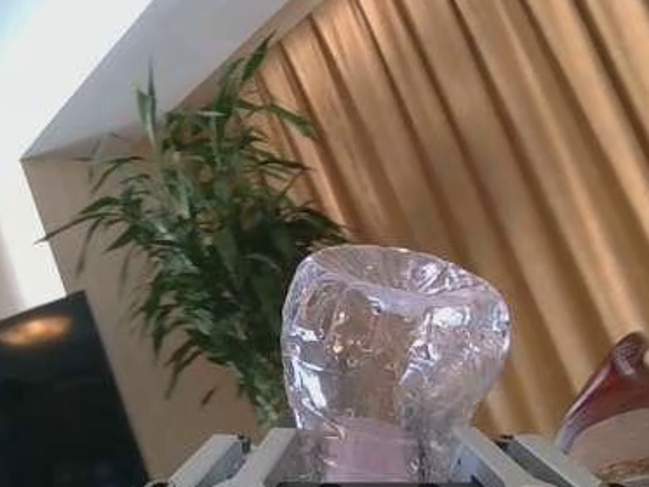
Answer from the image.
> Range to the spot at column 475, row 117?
2.28m
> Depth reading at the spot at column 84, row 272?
2.70m
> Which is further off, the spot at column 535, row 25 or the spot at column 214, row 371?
The spot at column 214, row 371
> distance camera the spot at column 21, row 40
2.39m
